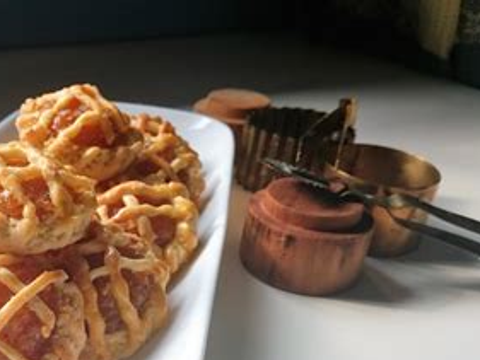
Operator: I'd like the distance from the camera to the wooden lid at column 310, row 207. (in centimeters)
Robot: It's 47.2 centimeters away.
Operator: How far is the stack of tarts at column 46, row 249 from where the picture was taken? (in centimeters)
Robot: I'd estimate 37.8 centimeters.
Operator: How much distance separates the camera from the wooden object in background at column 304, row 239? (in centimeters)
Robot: 46.4 centimeters or so.
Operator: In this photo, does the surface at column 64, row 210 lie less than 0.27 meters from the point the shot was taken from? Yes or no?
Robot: No
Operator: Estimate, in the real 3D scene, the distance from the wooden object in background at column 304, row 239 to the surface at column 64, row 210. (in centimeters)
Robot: About 13.7 centimeters.
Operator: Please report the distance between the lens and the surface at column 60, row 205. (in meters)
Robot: Close to 0.375 meters.
